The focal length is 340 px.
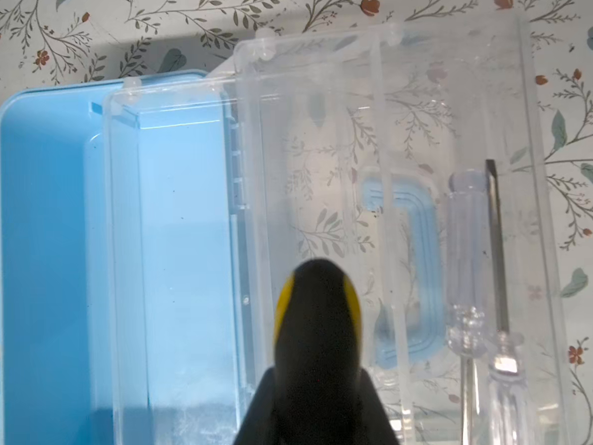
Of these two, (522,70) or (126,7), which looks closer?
(522,70)

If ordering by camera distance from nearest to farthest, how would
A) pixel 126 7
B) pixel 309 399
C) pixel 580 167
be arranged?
pixel 309 399 < pixel 580 167 < pixel 126 7

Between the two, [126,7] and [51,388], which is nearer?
[51,388]

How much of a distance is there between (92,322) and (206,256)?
106 millimetres

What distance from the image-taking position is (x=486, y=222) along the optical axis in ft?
0.467

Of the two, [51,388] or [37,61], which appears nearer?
[51,388]

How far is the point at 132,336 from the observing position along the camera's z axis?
0.947 ft

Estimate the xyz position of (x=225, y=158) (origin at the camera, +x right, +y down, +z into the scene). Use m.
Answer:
(-0.055, -0.048, 0.264)

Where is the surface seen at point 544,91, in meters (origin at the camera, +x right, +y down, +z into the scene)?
(0.194, -0.096, 0.245)

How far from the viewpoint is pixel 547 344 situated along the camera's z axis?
0.810ft

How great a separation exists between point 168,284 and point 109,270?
4.8 centimetres

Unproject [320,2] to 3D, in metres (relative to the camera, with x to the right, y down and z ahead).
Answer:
(0.020, -0.172, 0.268)

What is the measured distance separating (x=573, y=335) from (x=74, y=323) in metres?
0.379

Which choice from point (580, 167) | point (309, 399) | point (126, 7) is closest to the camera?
point (309, 399)

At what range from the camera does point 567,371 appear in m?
0.245

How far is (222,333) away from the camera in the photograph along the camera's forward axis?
27.9cm

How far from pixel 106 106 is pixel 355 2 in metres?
0.202

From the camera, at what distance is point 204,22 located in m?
0.282

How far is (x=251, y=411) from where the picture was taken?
0.072 metres

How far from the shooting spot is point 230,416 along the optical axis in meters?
0.278

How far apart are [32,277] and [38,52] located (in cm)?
18.8

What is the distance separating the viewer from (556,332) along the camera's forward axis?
246 mm

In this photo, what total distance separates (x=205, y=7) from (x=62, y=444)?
13.10 inches
